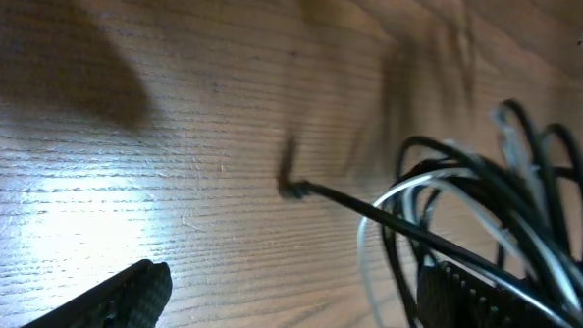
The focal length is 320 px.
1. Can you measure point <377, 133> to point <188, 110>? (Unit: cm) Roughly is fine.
They're about 11 cm apart.
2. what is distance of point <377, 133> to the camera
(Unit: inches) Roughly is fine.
I'd say 7 in.
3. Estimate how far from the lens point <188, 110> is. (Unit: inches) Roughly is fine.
I'd estimate 5 in.
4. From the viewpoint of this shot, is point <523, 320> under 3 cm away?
No
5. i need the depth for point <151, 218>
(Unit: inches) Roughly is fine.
Maybe 6 in.
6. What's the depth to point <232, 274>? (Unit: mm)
176 mm or so.
